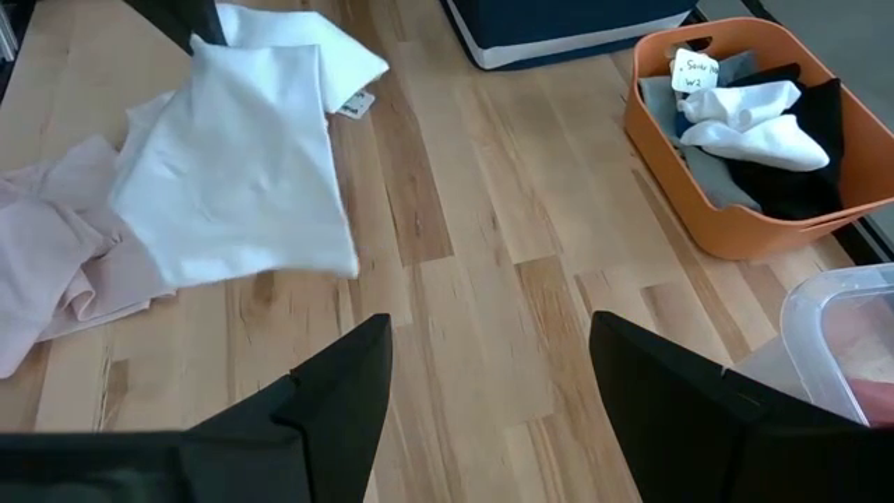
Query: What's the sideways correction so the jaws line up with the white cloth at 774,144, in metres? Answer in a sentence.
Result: The lateral offset of the white cloth at 774,144 from the gripper fingertips is 0.215 metres right.
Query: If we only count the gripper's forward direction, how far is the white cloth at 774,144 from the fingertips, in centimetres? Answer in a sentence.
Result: The approach-axis offset between the TCP and the white cloth at 774,144 is 23.0 centimetres.
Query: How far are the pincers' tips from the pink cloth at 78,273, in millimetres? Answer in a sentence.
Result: The straight-line distance between the gripper tips and the pink cloth at 78,273 is 364 millimetres.
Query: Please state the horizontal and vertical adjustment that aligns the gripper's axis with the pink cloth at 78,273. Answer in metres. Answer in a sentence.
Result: The sideways and vertical offset from the gripper's axis to the pink cloth at 78,273 is 0.290 metres left and 0.074 metres down.
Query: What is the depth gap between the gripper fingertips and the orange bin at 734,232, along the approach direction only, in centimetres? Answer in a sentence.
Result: Measured along the approach axis, the fingertips are short of the orange bin at 734,232 by 21.8 centimetres.
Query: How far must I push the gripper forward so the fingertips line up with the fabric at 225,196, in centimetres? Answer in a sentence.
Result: Looking down the gripper's axis, the fingertips are behind the fabric at 225,196 by 16.2 centimetres.
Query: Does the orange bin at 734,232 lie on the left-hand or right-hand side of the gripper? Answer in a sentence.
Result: For alignment with the orange bin at 734,232, the direction of travel is right.
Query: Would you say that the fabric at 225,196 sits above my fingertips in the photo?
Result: Yes.
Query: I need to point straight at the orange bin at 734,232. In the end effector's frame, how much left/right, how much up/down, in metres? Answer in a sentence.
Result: Aligning the claw with the orange bin at 734,232 in the gripper's frame takes 0.192 metres right and 0.046 metres down.
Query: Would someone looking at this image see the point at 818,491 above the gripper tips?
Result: No.
